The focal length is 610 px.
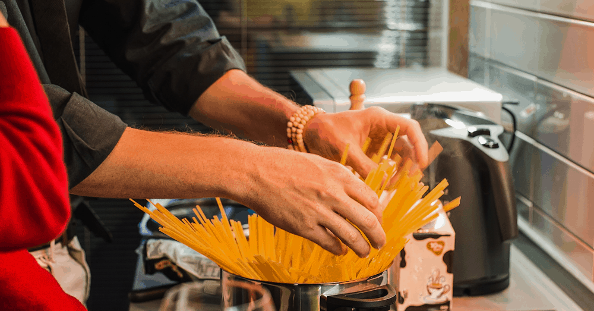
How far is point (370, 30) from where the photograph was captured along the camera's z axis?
2128 millimetres

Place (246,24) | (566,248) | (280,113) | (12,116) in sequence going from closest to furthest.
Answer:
1. (12,116)
2. (280,113)
3. (566,248)
4. (246,24)

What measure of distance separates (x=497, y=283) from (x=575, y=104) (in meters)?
0.33

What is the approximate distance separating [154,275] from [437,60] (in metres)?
1.40

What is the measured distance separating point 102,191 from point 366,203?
262 mm

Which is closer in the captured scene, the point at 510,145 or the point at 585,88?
the point at 585,88

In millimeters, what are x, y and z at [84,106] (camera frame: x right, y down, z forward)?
(-211, -48, 613)

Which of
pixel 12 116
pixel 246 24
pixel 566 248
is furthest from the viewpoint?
pixel 246 24

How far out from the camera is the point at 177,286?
0.95m

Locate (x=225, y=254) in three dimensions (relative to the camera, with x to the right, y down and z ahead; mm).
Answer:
(-81, 113, 698)

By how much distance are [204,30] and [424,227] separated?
48 centimetres

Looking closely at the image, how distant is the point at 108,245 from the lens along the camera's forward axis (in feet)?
7.02

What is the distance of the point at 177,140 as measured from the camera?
607mm

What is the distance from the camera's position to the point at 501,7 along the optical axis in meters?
1.36

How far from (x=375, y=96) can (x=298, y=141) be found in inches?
15.5

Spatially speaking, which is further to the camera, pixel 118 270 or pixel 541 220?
pixel 118 270

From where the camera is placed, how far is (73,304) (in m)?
0.66

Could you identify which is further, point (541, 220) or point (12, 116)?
point (541, 220)

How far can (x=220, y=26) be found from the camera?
2092 mm

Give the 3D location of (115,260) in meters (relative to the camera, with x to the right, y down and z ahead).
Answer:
(-0.63, 0.36, 2.13)

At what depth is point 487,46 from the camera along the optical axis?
4.80ft

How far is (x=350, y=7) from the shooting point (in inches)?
82.9

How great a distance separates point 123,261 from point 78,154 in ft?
5.38
